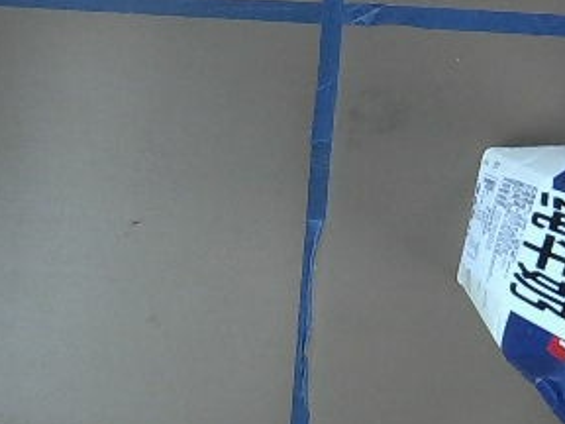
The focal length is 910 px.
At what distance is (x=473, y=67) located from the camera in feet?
1.454

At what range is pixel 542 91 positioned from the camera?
0.444 metres

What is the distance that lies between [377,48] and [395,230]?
0.090m

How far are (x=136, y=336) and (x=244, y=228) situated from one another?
82 mm

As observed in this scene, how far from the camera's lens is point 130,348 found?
0.478m

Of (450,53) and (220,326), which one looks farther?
(220,326)

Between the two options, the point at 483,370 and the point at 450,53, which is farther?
the point at 483,370

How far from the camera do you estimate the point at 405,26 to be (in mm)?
441

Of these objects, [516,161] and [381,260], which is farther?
[381,260]

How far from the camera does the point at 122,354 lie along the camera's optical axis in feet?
1.570

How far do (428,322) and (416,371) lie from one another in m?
0.027

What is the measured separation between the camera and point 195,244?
465 millimetres

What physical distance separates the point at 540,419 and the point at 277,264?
0.161 m

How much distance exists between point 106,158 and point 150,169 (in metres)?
0.022

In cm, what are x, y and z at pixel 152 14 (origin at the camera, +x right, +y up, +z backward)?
(-6.3, 9.5, -44.5)

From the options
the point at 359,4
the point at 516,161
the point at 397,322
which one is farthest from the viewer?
the point at 397,322

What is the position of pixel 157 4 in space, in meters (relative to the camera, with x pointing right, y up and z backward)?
(-0.060, 0.099, -0.444)

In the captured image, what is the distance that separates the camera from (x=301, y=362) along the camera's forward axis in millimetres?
475

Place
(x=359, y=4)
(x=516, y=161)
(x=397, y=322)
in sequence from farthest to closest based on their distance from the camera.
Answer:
(x=397, y=322) > (x=359, y=4) > (x=516, y=161)

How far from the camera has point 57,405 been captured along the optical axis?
48.5cm

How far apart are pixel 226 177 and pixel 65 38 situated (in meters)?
0.103

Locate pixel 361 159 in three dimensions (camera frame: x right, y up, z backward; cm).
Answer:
(3.9, 2.6, -45.4)

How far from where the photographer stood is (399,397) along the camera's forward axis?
18.77 inches
